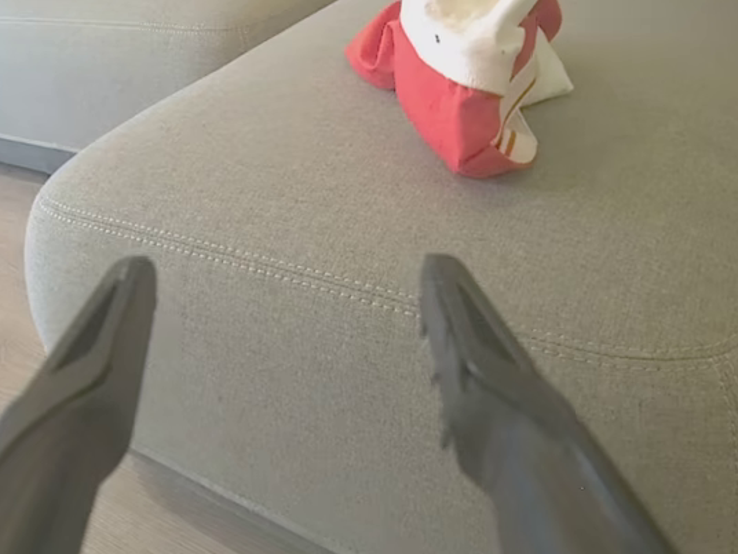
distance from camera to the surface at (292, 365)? 415 millimeters
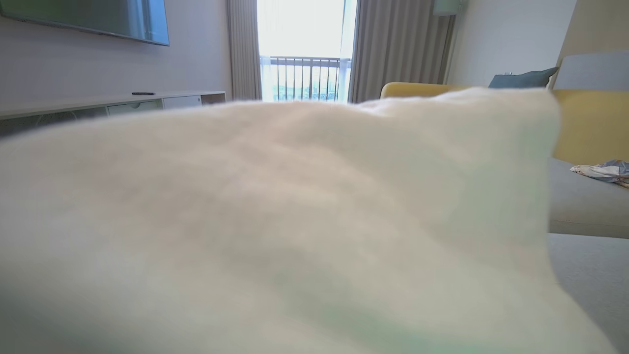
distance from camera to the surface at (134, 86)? 1823 millimeters
